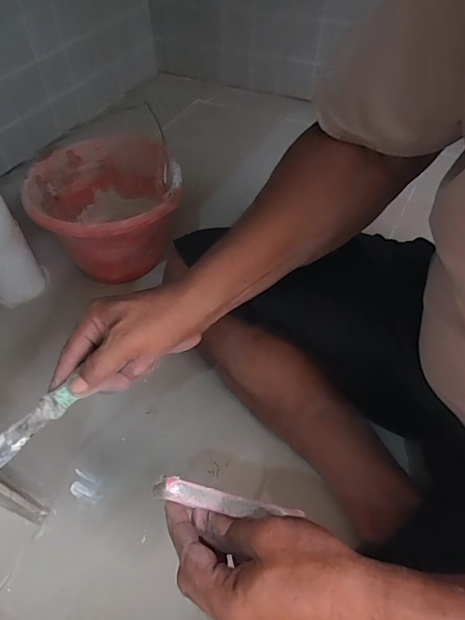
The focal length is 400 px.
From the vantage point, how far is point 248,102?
1.106 meters

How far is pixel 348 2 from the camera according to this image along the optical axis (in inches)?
38.27

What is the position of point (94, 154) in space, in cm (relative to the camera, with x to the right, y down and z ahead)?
(-24.5, -26.8, 68.7)

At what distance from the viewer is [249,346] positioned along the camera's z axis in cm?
47.1

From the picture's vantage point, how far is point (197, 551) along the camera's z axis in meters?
0.272

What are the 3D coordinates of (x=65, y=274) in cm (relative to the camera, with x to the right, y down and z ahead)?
(-29.2, -6.0, 66.6)

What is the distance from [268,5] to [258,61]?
116 mm

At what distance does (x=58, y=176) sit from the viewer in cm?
66.6

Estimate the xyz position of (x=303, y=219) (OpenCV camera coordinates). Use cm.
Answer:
(6.0, -7.9, 37.5)

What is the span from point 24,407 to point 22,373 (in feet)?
0.217

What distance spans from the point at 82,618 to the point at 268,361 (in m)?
0.339

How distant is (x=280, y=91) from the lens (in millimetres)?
1124

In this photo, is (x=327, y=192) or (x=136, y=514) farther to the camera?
(x=136, y=514)

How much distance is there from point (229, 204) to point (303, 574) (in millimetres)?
757

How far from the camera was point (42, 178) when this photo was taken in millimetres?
651

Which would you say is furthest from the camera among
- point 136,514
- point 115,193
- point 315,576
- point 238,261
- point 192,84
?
point 192,84

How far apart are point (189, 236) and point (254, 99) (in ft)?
2.415

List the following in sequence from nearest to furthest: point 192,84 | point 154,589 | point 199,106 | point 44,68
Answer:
point 154,589
point 44,68
point 199,106
point 192,84

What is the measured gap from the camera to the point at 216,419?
54.5cm

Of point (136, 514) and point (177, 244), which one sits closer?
point (136, 514)

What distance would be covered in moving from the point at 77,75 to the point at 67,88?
4.1 cm

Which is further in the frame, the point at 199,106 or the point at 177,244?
the point at 199,106

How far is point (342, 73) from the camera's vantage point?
33.8 centimetres
